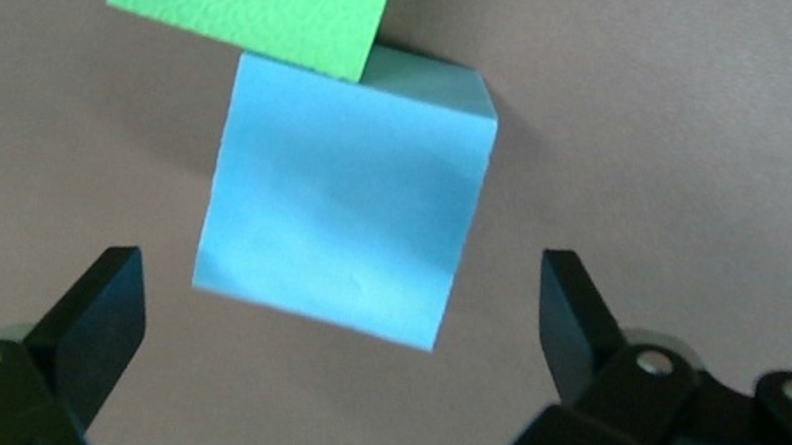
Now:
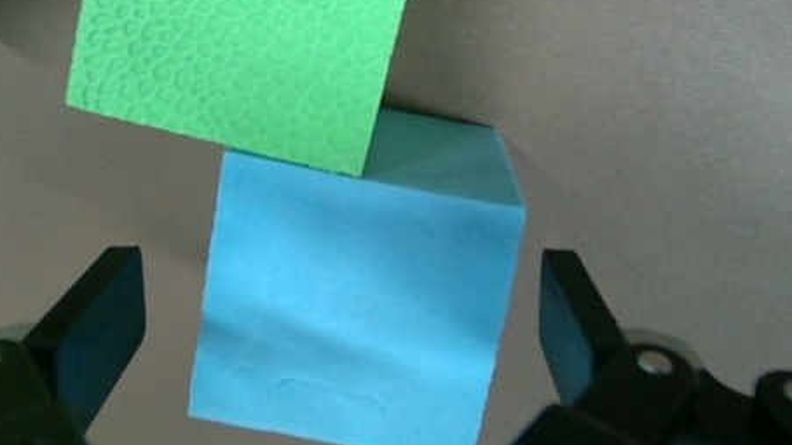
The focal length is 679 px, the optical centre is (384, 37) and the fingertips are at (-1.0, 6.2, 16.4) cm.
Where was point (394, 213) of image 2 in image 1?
[383, 118]
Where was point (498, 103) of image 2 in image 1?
[481, 49]
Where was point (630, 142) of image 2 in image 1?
[597, 92]
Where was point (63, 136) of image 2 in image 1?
[87, 52]
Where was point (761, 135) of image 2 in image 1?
[713, 94]
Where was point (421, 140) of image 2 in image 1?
[412, 68]
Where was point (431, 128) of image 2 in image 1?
[422, 62]
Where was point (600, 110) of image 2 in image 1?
[572, 61]
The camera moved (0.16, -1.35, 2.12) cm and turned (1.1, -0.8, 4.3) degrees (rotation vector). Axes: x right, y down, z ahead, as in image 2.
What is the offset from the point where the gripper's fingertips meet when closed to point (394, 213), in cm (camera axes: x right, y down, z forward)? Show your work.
In image 1: (383, 118)
Lens distortion: small
With the camera's turn undone = (383, 118) rotated by (-1.1, 0.8, -4.3) degrees = (399, 131)
Parallax in y = 131 - 213 = -82 px
Pixels from centre = 131 - 37 = 94 px
Depth = (focal length * move down - pixels from centre * move ahead) / parallax = (679 * (-1.35) - 94 * 2.12) / (-82) = (-916.65 - 199.28) / (-82) = -1115.93 / (-82) = 13.6 cm
Right of the camera = (x - centre x) * depth / focal length = (394 - 384) * 13.6 / 679 = 0.2 cm
Down from the camera = (y - centre y) * depth / focal length = (213 - 37) * 13.6 / 679 = 3.5 cm
Offset = (right, down, depth) - fingertips = (0.2, 3.5, 13.6) - (-1.0, 6.2, 16.4) = (1.2, -2.7, -2.8) cm
Would closing now pinch that exact spot? no
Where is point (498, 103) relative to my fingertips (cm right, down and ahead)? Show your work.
In image 1: (481, 49)
Lens distortion: small
With the camera's turn undone = (481, 49) rotated by (-1.1, 0.8, -4.3) degrees = (492, 54)
Parallax in y = 54 - 103 = -49 px
Pixels from centre = 54 - 37 = 17 px
Depth = (focal length * move down - pixels from centre * move ahead) / parallax = (679 * (-1.35) - 17 * 2.12) / (-49) = (-916.65 - 36.04) / (-49) = -952.69 / (-49) = 19.4 cm
Right of the camera = (x - centre x) * depth / focal length = (498 - 384) * 19.4 / 679 = 3.3 cm
Down from the camera = (y - centre y) * depth / focal length = (103 - 37) * 19.4 / 679 = 1.9 cm
Offset = (right, down, depth) - fingertips = (3.3, 1.9, 19.4) - (-1.0, 6.2, 16.4) = (4.3, -4.3, 3.0) cm
Would closing now pinch that exact spot? no
